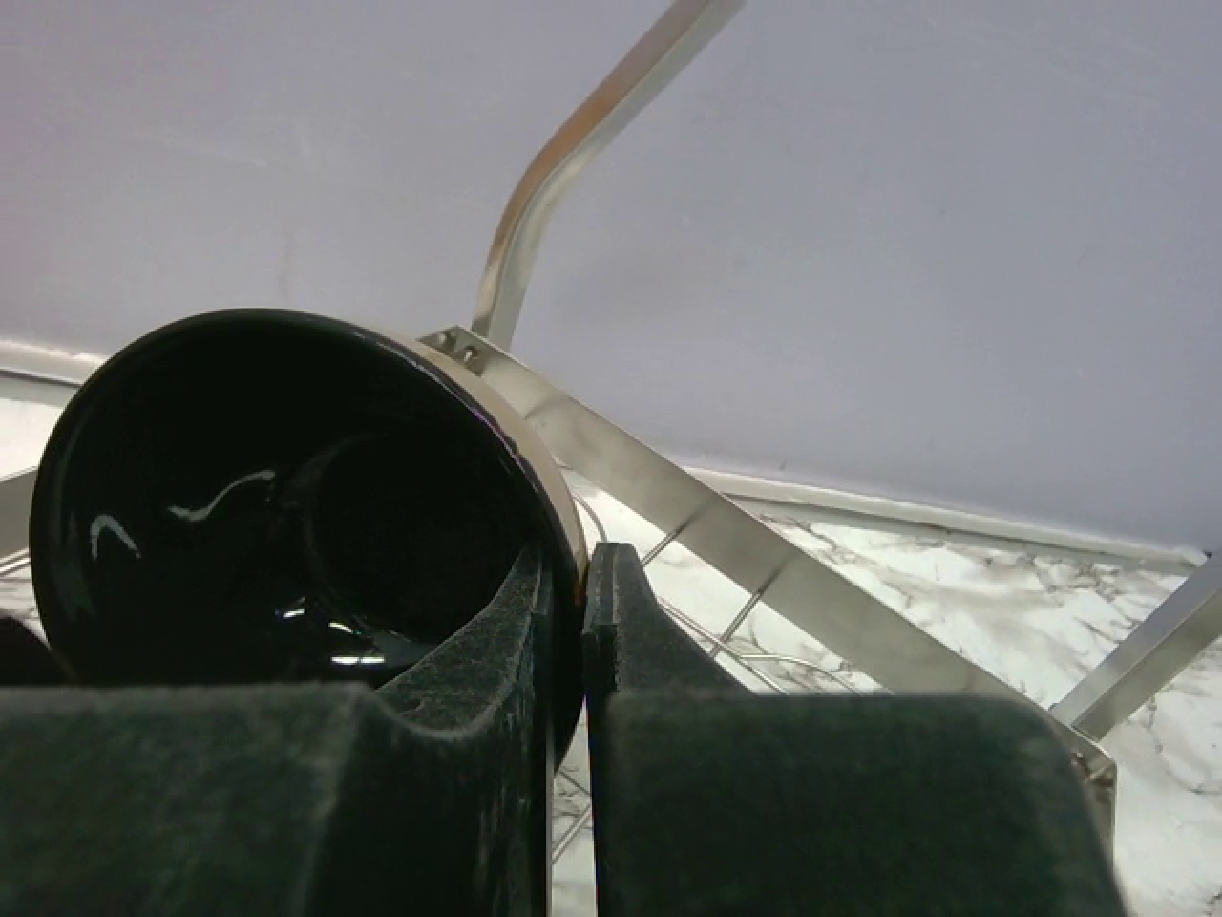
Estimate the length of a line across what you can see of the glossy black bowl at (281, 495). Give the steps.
Real size ≈ 10.1 cm
Edge pixels: (37, 480), (581, 542)
Size in the image = sqrt((581 - 37)^2 + (542 - 480)^2) = 548 px
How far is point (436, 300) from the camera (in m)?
0.355
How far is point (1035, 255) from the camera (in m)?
0.382
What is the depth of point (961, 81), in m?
0.324
